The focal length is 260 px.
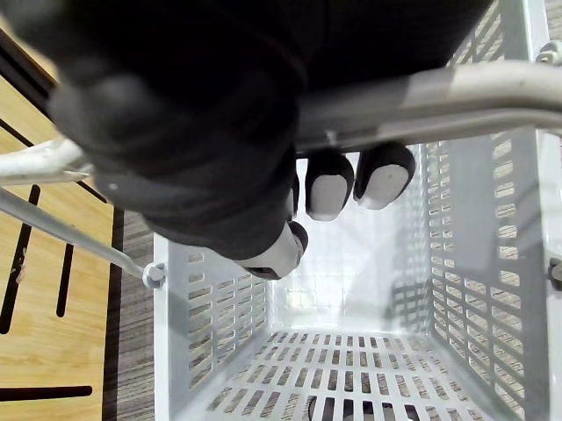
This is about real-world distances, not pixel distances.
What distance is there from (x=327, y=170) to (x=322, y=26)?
4.6 cm

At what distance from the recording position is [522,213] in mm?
147

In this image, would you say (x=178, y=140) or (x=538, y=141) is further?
(x=538, y=141)

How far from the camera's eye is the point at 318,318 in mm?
351

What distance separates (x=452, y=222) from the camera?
0.25 metres

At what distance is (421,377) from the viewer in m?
0.24

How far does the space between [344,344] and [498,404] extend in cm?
14.4

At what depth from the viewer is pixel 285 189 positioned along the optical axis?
67 millimetres

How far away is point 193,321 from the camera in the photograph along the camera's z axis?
0.22 meters

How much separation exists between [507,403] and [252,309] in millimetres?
231

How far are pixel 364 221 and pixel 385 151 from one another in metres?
0.27

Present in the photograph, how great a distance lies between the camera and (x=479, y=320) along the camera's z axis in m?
0.21

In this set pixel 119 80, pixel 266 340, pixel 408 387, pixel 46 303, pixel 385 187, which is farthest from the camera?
pixel 46 303

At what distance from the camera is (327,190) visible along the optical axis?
0.10m

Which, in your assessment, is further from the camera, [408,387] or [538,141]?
[408,387]

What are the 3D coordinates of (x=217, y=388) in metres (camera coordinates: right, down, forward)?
(-0.049, 0.146, 0.231)

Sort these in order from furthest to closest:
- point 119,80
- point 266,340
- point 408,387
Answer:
point 266,340
point 408,387
point 119,80

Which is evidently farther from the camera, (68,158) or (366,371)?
(366,371)

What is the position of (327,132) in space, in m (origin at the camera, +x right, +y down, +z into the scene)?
(0.013, -0.022, 0.065)

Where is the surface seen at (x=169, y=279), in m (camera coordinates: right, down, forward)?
(-0.077, 0.043, 0.196)

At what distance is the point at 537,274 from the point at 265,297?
27.2 cm

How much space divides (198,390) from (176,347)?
0.05 meters

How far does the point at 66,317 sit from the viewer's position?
2.327ft
